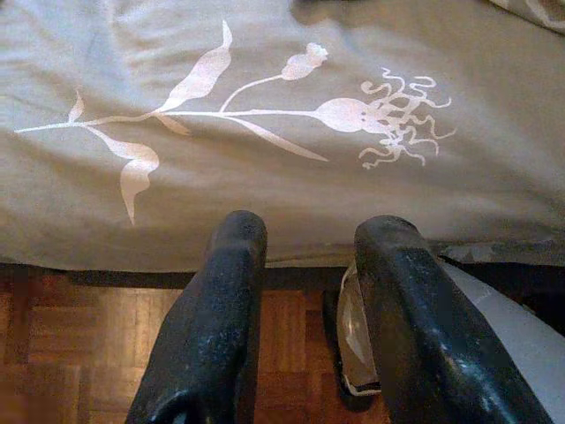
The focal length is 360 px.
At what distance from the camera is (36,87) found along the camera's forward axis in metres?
0.19

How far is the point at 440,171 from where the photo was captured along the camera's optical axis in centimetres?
18.8

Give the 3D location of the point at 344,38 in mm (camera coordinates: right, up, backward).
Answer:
(31, 89, -182)

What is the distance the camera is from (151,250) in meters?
0.24

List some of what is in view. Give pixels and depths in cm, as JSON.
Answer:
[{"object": "wooden floor", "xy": [53, 354], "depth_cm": 63.8}]

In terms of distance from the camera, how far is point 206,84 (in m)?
0.18

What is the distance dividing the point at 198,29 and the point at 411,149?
0.13 m

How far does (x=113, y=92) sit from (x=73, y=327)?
606mm

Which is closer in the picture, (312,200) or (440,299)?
(440,299)

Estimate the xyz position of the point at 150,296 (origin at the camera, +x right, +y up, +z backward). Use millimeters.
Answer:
(-243, -154, -641)

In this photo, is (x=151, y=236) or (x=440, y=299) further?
(x=151, y=236)

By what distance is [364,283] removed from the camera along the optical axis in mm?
97

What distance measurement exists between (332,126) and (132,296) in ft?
1.91

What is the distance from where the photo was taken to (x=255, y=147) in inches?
7.39

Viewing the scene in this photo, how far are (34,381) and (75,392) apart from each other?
8.1cm

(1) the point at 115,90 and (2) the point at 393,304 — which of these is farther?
(1) the point at 115,90

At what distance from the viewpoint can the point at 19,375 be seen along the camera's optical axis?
0.64 metres

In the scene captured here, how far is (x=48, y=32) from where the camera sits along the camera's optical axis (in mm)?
196
